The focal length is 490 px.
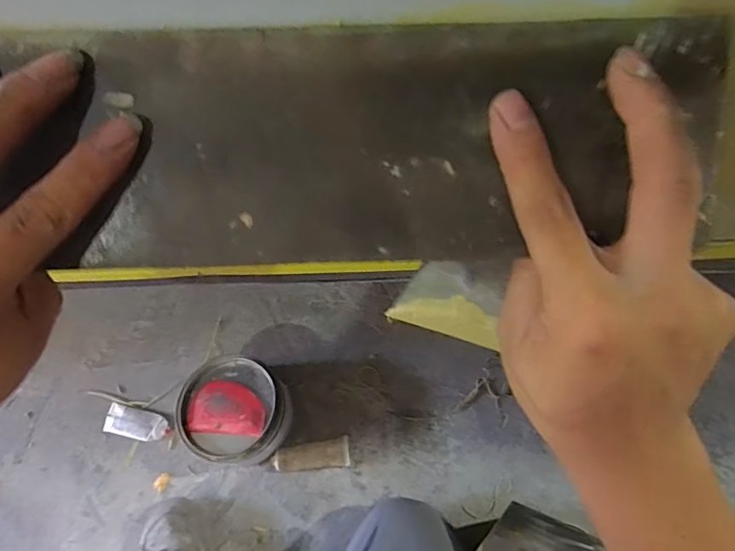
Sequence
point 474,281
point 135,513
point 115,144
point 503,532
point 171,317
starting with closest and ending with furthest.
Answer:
point 115,144 < point 474,281 < point 503,532 < point 135,513 < point 171,317

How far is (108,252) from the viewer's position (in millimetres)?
197

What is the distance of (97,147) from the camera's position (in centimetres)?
17.7

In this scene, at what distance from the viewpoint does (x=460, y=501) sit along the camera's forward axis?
743 mm

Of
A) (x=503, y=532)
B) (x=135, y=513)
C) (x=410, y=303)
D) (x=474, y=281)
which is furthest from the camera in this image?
(x=135, y=513)

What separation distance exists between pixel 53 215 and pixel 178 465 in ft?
2.354

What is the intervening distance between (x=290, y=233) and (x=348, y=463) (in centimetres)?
63.9

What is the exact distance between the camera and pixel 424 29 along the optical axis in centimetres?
18.4

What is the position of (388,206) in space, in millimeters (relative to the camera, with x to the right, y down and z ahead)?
(8, -27, 195)

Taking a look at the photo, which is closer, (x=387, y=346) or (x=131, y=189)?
(x=131, y=189)

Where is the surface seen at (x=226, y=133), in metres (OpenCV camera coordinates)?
(-0.054, -0.055, 0.188)

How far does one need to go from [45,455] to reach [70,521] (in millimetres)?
123

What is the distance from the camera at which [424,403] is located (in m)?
0.788

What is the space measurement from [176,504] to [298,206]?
67.4 cm

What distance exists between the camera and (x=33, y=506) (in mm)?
756

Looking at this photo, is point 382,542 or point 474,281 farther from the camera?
point 382,542

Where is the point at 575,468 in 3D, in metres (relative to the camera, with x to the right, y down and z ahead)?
(0.095, 0.088, 0.224)

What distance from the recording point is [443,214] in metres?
0.195

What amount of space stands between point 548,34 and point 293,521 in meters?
0.739

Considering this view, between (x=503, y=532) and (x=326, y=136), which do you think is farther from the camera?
(x=503, y=532)

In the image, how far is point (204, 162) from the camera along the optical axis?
0.623ft

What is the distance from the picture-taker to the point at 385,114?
0.188 m

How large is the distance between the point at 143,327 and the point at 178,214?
0.767 metres
